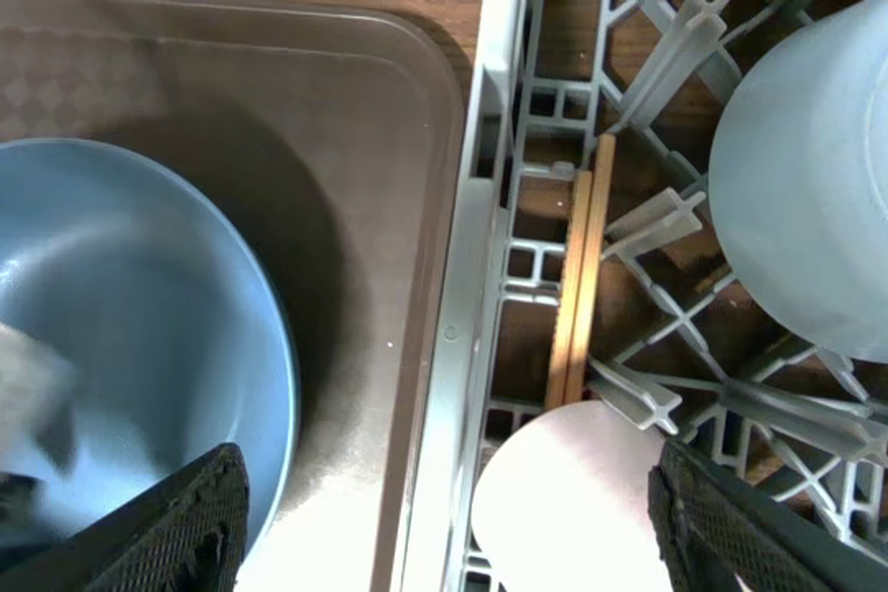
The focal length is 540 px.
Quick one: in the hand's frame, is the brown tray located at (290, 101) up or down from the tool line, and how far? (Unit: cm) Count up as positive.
5.0
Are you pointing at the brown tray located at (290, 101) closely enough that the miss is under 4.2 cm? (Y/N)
N
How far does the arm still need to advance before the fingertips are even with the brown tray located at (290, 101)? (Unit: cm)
18.8
